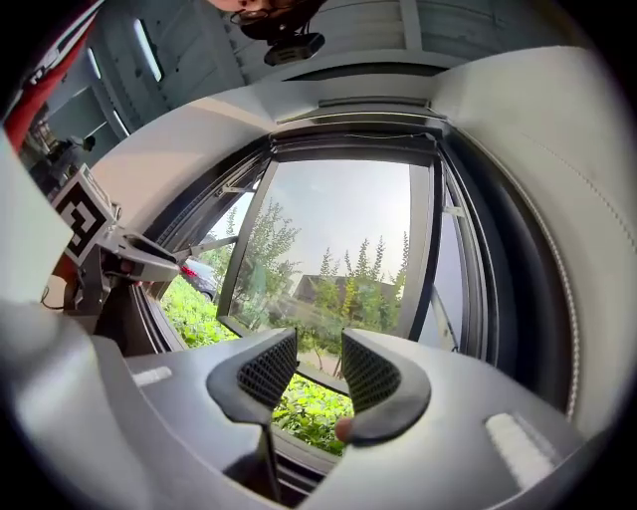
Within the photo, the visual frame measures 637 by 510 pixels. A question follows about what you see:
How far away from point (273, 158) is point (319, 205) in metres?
0.355

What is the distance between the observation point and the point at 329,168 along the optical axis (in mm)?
554

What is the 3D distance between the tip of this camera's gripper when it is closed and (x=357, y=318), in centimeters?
36.9

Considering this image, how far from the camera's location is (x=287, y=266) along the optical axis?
531 mm

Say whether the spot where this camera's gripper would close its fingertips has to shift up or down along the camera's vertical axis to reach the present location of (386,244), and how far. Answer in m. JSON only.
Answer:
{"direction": "up", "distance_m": 0.083}

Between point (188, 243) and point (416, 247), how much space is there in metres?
0.729

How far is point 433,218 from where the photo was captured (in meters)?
0.349

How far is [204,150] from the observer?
37.7 centimetres

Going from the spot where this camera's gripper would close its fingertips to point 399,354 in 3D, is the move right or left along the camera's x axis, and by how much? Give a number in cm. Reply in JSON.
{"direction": "right", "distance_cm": 4.2}

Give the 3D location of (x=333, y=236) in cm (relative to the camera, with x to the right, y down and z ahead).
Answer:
(5.5, -6.0, 49.7)

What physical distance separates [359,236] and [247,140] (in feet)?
1.967

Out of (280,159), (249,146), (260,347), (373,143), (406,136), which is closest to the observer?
(260,347)

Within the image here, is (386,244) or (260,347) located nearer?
(260,347)

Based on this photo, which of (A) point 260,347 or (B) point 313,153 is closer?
(A) point 260,347

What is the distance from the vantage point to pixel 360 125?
434 mm

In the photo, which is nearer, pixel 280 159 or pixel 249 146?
pixel 249 146

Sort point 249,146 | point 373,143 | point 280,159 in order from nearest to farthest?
point 373,143 → point 249,146 → point 280,159

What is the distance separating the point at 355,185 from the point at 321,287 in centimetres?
37.4

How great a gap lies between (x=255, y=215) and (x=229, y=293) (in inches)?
13.70

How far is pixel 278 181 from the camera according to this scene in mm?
626

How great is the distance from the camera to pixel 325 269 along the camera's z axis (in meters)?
0.485

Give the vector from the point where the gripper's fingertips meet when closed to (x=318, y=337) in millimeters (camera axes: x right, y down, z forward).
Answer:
(9, 212, 343)

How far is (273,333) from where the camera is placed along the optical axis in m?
0.094

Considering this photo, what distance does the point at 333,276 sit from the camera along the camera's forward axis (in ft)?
1.554

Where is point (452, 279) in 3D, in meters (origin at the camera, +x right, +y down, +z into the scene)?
(0.286, 0.053, 0.256)

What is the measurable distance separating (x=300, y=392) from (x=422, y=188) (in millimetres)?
872

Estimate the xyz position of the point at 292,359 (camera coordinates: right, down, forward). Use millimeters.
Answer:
(-18, 75, 95)
